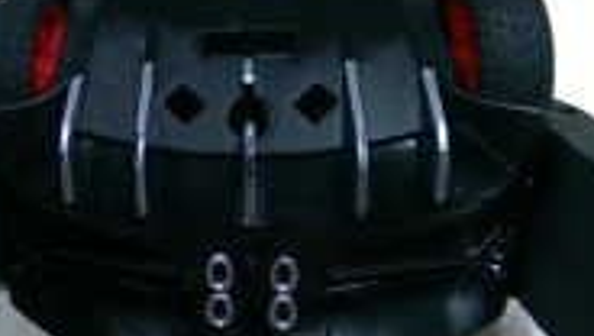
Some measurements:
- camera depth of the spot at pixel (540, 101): 2.9in
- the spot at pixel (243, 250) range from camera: 2.7in
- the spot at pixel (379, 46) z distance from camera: 2.9in
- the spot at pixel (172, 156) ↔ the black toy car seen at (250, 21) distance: 0.7in
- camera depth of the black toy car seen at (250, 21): 2.9in
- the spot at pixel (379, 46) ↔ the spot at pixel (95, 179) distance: 1.2in
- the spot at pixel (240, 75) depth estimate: 2.7in
